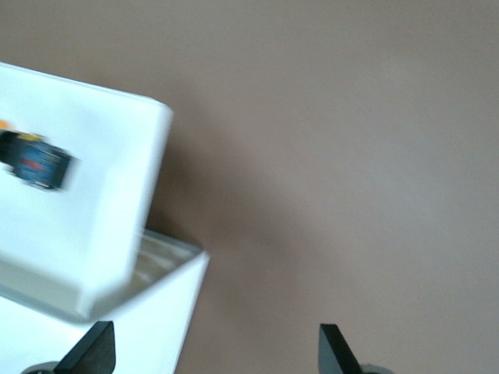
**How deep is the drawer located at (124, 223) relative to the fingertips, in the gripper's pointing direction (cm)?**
16.0

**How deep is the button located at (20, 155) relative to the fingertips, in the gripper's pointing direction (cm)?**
14.6

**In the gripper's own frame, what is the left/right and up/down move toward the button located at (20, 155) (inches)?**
7.1 left; 3.4 up

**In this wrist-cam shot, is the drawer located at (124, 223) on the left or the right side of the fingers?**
left

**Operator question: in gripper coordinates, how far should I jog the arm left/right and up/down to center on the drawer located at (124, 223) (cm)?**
9.7 left; 2.5 up

